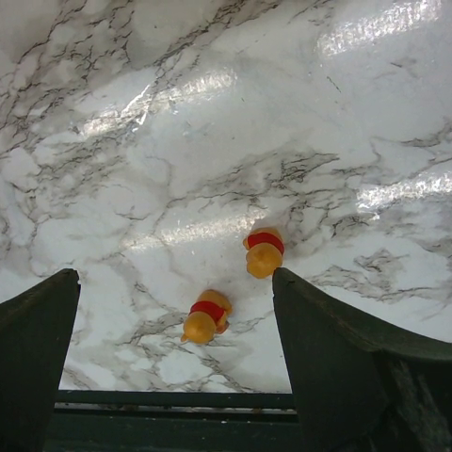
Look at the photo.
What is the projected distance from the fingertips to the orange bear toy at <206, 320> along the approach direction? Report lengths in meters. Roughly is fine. 0.05 meters
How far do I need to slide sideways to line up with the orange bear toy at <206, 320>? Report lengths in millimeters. right by 20 millimeters
